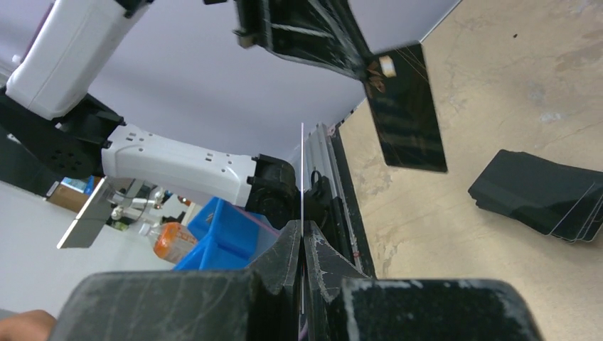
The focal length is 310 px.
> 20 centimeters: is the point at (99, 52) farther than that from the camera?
yes
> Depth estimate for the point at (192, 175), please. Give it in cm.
41.3 centimeters
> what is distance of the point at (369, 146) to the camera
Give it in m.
0.537 meters
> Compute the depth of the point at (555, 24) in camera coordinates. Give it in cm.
34.9 centimeters
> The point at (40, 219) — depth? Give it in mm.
2273 millimeters
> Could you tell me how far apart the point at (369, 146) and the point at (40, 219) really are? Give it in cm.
274.7 centimeters
